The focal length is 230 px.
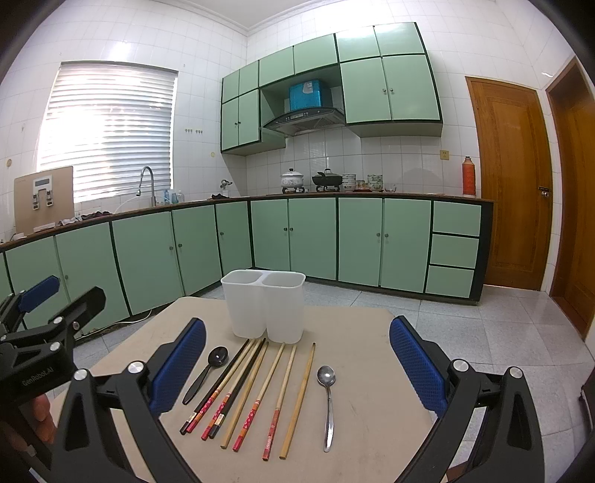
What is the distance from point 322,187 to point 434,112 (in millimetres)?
1202

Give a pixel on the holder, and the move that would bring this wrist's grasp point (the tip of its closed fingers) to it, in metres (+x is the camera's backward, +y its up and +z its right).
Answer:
[265, 307], offset (-0.264, -0.059, -0.058)

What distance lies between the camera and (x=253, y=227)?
225.8cm

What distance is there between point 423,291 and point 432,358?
170.7 centimetres

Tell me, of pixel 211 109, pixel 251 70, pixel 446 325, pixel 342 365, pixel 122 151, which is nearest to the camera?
pixel 342 365

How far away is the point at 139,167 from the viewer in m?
1.624

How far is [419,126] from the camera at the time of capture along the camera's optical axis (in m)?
1.421

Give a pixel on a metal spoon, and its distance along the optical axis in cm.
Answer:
(327,401), 26.1 cm

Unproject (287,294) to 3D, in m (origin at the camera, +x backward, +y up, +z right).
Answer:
(-0.370, -0.068, -0.016)

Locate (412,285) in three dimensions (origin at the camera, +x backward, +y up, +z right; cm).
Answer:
(-155.0, -24.4, 85.9)

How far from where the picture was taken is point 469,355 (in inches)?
33.61

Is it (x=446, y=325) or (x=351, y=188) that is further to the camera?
(x=351, y=188)

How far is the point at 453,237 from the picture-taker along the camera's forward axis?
130.6 centimetres

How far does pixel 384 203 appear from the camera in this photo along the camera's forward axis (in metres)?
1.529

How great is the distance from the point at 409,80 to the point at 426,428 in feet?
6.486

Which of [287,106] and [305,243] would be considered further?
[287,106]

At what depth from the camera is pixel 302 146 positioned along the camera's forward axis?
234.8 centimetres

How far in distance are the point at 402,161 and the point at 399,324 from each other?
7.100ft

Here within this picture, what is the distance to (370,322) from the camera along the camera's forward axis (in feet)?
1.500
